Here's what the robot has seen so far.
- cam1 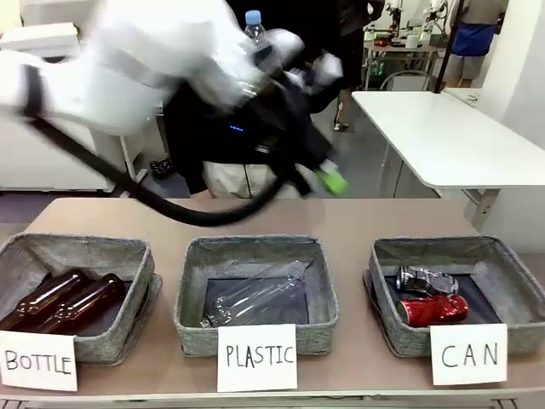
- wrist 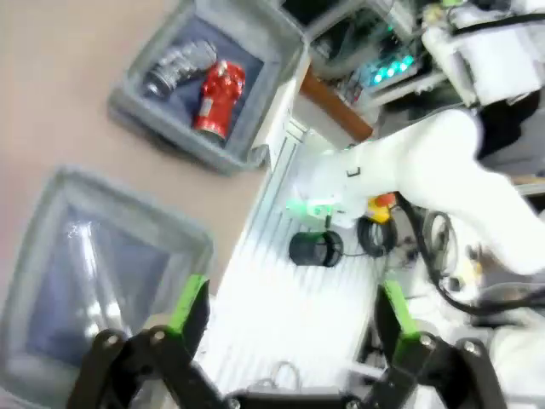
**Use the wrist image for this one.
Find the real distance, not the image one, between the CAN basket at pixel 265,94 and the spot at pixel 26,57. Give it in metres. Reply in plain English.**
About 0.408 m.

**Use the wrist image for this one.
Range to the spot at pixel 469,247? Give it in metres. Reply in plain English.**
Maybe 1.060 m.

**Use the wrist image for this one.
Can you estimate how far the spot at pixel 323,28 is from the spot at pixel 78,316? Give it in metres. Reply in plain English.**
Just about 1.633 m.

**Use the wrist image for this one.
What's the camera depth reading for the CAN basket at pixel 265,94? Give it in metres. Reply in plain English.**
Maybe 0.517 m.

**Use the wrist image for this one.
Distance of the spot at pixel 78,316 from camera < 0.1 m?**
No

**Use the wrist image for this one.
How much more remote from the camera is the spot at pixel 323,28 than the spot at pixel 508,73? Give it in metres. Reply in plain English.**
Something like 0.382 m.

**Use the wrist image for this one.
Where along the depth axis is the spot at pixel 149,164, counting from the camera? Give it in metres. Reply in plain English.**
0.415 m from the camera.

